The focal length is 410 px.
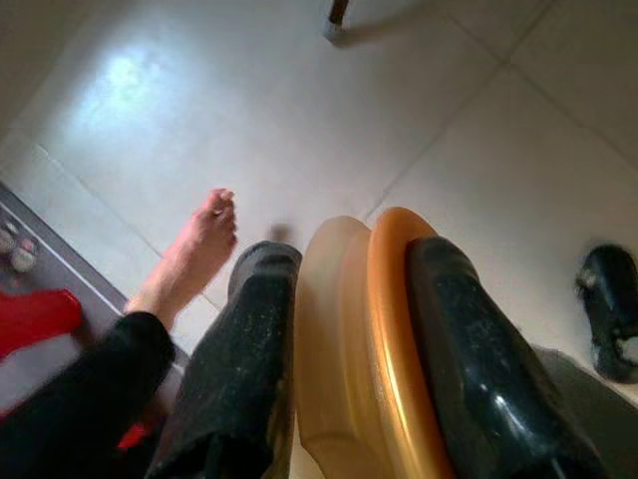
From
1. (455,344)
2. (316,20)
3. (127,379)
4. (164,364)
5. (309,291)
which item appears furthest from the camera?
(316,20)

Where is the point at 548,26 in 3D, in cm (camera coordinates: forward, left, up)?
(57.1, -31.8, 30.3)

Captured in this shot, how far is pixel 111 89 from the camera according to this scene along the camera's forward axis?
0.714 metres

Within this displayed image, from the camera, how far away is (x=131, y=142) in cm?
70.1

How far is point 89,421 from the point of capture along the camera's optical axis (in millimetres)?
333

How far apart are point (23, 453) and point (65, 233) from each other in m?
0.540

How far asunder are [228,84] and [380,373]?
669mm

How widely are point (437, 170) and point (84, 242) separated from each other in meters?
0.630

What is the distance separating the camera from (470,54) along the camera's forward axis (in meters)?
0.586

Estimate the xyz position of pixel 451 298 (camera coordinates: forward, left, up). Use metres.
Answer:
(0.067, -0.021, -0.010)

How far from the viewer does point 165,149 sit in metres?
0.684

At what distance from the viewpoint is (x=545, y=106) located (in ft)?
1.898

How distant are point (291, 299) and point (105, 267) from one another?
0.761 meters

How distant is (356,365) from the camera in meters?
0.068

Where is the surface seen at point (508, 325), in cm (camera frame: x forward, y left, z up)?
(6.3, -2.9, -1.4)

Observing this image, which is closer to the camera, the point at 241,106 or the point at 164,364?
the point at 164,364

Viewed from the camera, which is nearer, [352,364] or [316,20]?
[352,364]

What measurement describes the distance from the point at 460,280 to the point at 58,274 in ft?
2.746

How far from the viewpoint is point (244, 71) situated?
0.644 meters

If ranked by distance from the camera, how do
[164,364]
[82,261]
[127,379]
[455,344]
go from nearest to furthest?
[455,344] < [127,379] < [164,364] < [82,261]

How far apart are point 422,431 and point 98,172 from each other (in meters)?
0.797

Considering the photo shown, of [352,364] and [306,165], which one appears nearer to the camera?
[352,364]

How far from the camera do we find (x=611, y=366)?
1.816 feet
